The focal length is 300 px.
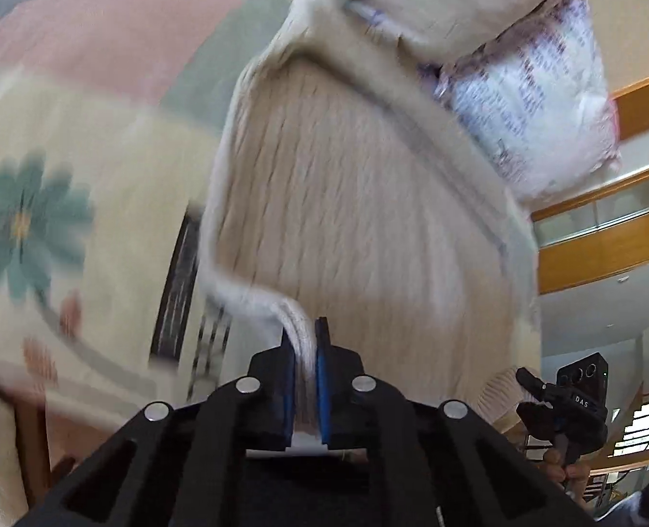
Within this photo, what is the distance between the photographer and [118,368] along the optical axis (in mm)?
90

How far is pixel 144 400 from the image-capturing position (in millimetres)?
93

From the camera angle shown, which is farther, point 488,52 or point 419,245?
point 488,52

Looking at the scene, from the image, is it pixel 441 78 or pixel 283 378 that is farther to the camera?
pixel 441 78

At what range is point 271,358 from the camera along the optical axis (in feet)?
0.30

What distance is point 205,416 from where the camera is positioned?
0.06 meters

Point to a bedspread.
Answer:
(41, 171)

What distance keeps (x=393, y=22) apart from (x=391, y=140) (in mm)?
201

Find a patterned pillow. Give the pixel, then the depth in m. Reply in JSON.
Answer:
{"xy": [534, 98], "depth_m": 0.357}

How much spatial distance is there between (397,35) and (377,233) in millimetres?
304

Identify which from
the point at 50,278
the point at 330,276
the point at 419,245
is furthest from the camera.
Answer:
the point at 419,245

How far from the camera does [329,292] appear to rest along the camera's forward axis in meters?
0.16

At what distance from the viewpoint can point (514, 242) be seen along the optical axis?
498 mm

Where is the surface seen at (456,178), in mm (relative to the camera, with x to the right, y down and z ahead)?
(171, -107, 344)

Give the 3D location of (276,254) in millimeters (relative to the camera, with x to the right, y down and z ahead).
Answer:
(-23, -4, 144)

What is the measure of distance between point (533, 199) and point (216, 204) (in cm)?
73.1

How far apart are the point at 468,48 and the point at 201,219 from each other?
0.44 meters

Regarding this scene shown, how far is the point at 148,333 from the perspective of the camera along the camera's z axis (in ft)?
0.33

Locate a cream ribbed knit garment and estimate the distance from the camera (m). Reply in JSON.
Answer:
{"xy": [355, 190], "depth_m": 0.196}

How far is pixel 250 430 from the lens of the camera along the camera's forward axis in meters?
0.06
